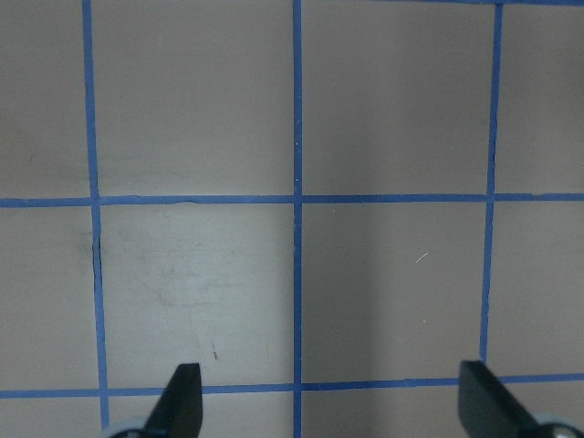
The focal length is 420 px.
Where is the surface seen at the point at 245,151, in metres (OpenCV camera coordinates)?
(-0.061, -0.081, 0.507)

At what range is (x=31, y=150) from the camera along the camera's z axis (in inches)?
19.39

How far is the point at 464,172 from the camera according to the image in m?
0.525

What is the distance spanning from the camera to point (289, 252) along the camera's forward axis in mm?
522

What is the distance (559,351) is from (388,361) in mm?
230

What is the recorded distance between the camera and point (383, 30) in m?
0.503

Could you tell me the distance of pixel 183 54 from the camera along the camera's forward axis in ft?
1.616

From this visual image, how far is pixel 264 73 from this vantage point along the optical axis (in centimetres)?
50.0

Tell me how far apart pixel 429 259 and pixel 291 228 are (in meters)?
0.179

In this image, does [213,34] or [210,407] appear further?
[210,407]

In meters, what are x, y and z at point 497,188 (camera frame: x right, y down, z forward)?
(0.253, -0.038, 0.529)

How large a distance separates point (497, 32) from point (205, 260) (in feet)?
1.479

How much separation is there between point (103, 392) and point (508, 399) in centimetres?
53.2

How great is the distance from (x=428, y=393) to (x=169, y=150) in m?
0.450

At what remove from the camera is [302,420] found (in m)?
0.543

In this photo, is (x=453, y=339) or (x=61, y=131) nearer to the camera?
(x=61, y=131)

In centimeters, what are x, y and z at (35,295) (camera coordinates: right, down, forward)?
(-31.5, 9.3, 50.9)

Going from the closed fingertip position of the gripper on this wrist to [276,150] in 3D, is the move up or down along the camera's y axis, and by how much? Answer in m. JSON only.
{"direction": "up", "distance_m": 0.141}

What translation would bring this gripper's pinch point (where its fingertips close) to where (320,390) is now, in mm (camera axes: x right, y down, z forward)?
(20, 162, 380)

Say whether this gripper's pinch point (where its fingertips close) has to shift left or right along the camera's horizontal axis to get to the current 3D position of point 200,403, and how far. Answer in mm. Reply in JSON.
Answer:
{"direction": "left", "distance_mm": 45}

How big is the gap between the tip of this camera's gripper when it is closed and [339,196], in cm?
37.1

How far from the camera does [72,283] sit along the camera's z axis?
510 mm

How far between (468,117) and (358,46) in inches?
6.33

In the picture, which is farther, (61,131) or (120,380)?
(120,380)

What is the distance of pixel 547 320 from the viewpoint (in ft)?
1.803
